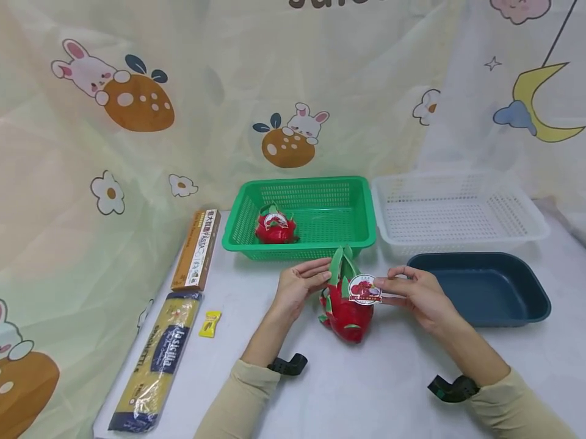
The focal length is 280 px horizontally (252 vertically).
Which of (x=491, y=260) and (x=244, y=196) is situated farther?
(x=244, y=196)

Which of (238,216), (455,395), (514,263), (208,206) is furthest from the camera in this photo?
(208,206)

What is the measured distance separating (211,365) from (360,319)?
1.029 ft

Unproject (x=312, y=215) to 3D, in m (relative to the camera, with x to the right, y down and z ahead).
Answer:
(0.058, -0.013, 0.822)

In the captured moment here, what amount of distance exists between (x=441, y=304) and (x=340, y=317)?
18.1 centimetres

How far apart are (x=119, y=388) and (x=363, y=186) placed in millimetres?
694

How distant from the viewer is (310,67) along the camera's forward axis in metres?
0.519

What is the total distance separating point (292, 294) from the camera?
51.1 cm

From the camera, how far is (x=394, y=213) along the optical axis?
779 millimetres

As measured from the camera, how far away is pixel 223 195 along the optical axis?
33.66 inches

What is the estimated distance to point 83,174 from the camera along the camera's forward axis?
19.05 inches

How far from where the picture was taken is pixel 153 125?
65.1 centimetres

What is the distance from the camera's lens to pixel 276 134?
0.667 meters

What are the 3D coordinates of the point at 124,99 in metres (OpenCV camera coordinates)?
(-0.330, -0.264, 0.589)

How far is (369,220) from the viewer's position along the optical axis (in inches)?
25.14

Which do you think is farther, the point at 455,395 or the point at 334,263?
the point at 334,263

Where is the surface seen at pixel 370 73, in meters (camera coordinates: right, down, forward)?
(0.146, -0.304, 0.523)

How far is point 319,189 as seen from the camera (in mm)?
816

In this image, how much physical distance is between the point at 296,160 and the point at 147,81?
352 mm

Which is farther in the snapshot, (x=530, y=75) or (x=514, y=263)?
(x=514, y=263)

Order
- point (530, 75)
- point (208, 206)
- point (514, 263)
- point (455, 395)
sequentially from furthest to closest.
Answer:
1. point (208, 206)
2. point (514, 263)
3. point (530, 75)
4. point (455, 395)

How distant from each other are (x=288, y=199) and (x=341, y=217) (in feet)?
0.547

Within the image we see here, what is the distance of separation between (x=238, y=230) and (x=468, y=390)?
0.565 m
